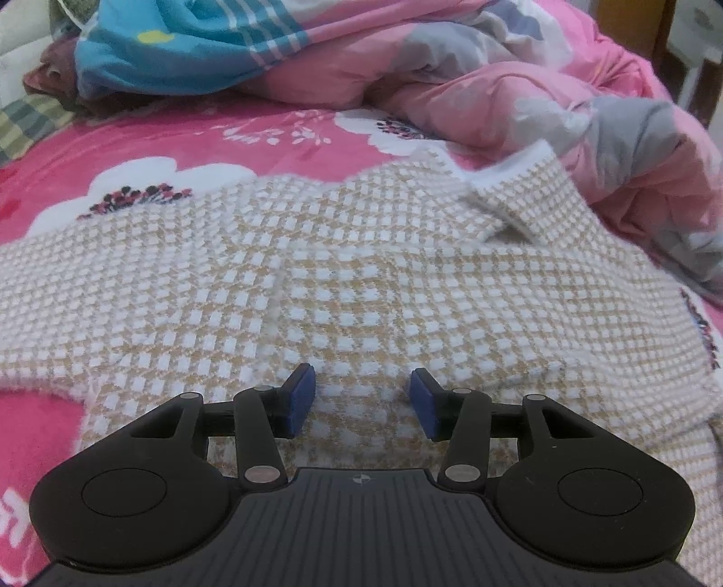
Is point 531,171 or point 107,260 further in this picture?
point 531,171

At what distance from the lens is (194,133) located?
1.068 ft

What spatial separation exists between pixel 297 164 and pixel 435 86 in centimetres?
23.4

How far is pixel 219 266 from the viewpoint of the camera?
17.8cm

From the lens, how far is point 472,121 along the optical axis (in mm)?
343

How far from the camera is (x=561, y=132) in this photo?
0.274 metres

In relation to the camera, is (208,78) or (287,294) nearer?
(287,294)

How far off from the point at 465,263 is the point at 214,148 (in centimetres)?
27.8

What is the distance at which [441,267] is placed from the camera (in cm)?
19.4

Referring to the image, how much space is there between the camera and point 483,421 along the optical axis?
81mm

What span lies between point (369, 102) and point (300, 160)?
245mm

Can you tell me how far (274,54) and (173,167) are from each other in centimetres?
20.5

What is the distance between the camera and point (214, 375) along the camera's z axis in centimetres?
13.6

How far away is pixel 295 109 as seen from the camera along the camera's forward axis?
0.410 metres

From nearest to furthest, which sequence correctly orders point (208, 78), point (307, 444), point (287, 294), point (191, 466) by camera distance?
1. point (191, 466)
2. point (307, 444)
3. point (287, 294)
4. point (208, 78)

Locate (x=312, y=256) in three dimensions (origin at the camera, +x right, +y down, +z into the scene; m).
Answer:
(-0.028, -0.023, 0.182)

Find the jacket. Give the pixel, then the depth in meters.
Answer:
[353, 280], 0.175 meters

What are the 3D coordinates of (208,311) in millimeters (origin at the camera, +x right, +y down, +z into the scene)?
(-79, 6, 159)

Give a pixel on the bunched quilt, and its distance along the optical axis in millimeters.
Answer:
(497,81), 300 millimeters

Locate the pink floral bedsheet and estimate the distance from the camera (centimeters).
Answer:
[136,136], 31.7 centimeters
